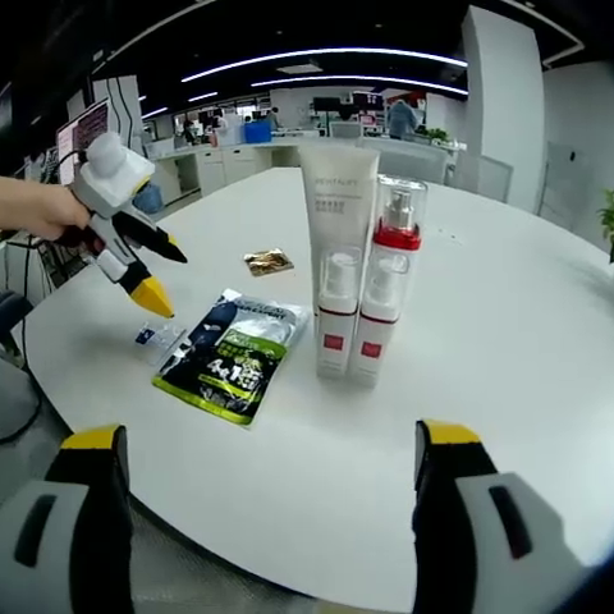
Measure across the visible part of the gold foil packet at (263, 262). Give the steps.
True size ≈ 6.6 cm
Edge pixels: (247, 266), (288, 258)
Size in the image = sqrt((288 - 247)^2 + (266 - 258)^2) = 42 px
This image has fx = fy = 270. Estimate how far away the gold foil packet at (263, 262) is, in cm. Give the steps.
Depth = focal length * true size / size in the image = 270 * 6.6 / 42 = 42.4 cm
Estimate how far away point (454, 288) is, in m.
0.320
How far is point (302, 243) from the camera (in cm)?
45.8
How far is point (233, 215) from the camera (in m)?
0.612
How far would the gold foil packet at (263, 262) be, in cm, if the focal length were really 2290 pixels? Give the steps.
Depth = focal length * true size / size in the image = 2290 * 6.6 / 42 = 359.9 cm
